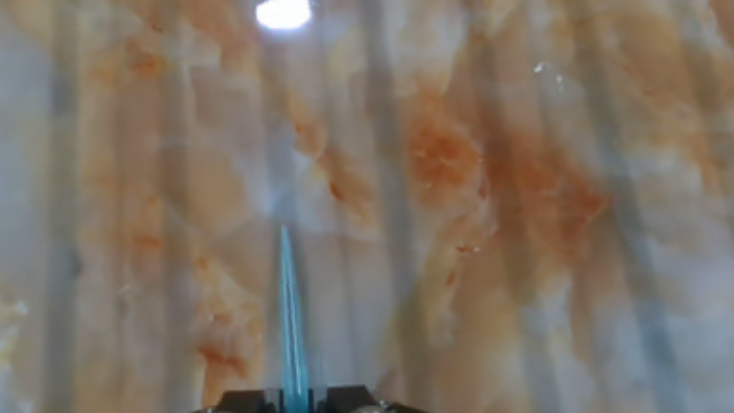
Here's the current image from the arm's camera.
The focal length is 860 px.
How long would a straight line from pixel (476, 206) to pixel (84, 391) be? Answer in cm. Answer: 14.9cm
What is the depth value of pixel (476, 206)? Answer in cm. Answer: 31.0cm
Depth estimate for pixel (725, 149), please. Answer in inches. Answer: 12.6in
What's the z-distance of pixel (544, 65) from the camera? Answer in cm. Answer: 32.9cm
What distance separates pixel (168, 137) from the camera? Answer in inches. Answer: 12.4in
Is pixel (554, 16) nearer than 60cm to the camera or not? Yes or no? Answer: yes
